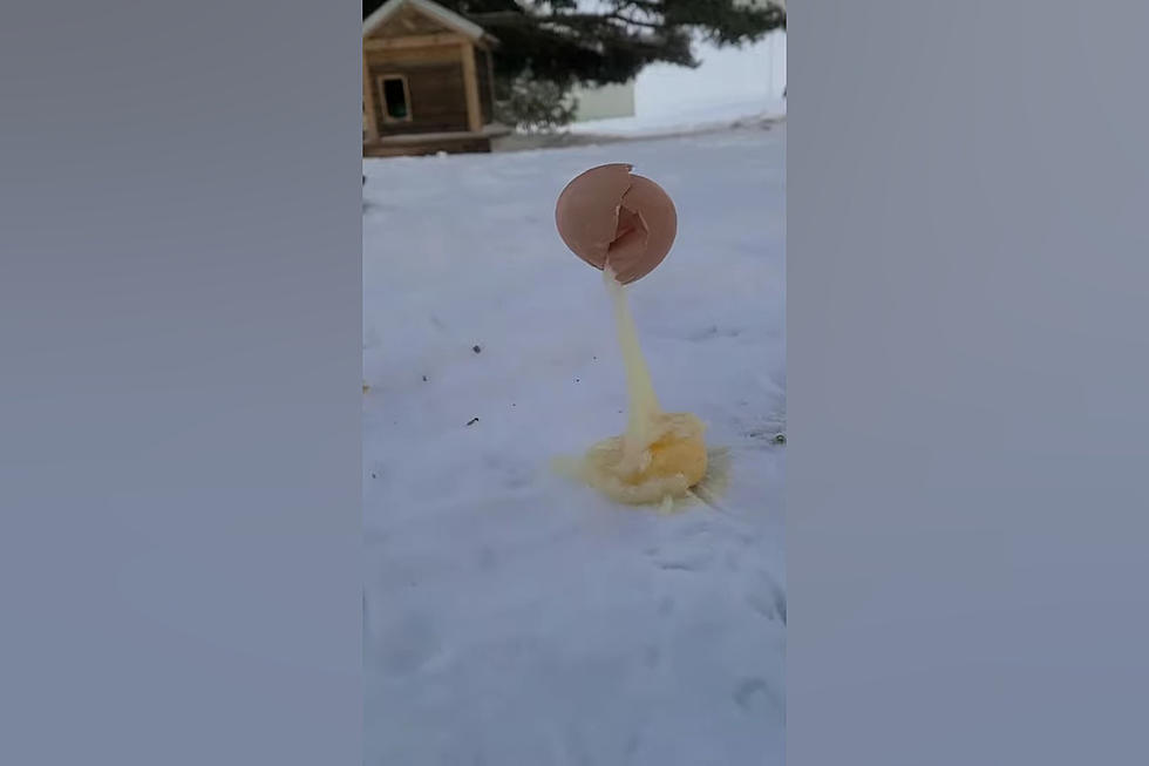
[request] gripper aperture needed for the egg yolk at column 646, row 436?
[reply] about 43 millimeters
[request] How wide do my fingers need to spread to hold the brown eggshell at column 617, row 221?
[reply] about 45 millimeters
[request] Please tell me how long the egg yolk at column 646, row 436 is.
[reply] about 87 millimeters
[request] How far is the brown eggshell at column 617, row 221 from where the picture was taken?
[reply] about 425 millimeters
